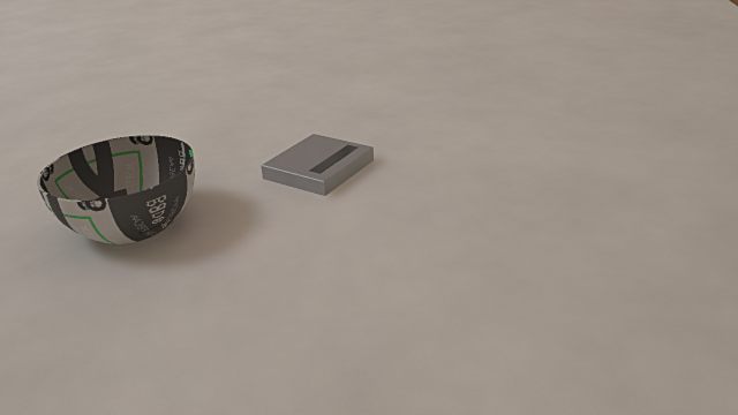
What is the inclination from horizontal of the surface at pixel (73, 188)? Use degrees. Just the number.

66

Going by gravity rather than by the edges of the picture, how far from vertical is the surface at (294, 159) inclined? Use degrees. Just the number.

90

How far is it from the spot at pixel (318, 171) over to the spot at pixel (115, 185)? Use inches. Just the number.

5.3

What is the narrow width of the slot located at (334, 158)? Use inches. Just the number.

0.4

